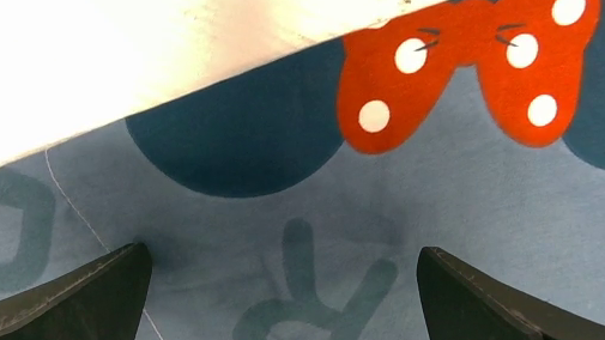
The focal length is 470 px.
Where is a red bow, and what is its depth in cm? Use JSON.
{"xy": [525, 40], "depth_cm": 13.5}
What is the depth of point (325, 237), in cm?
15.2
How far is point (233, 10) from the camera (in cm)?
12.5
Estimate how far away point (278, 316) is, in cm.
16.2
